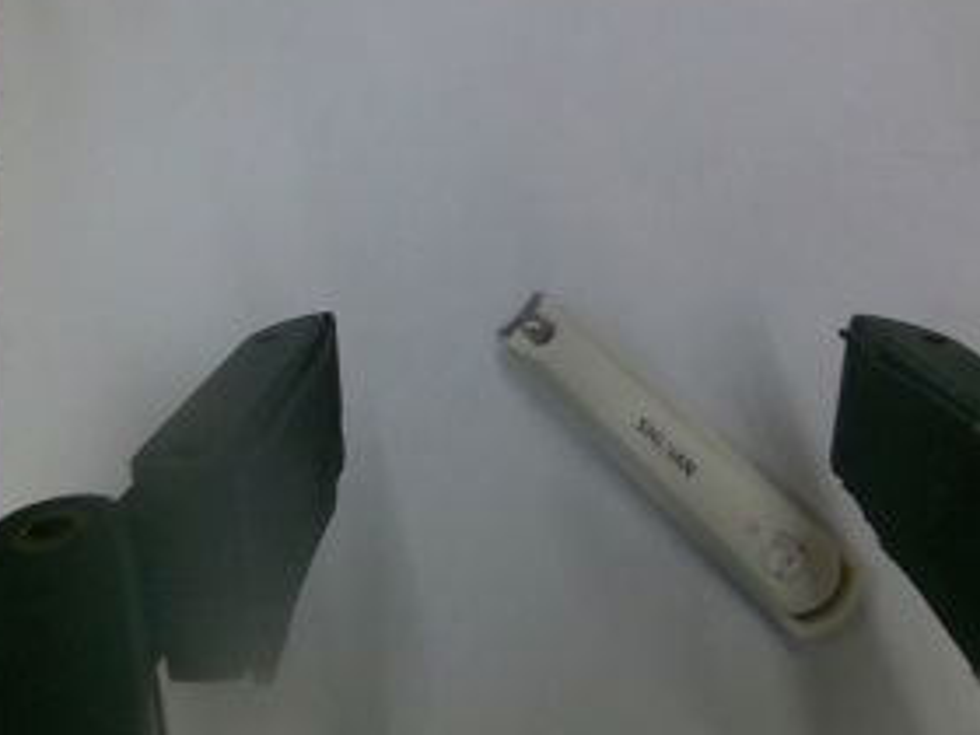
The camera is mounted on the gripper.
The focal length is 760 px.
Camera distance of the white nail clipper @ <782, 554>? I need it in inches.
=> Around 4.7 in
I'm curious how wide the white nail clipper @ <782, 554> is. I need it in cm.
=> Around 1.4 cm
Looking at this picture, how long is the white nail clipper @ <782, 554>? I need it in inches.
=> Around 2.8 in
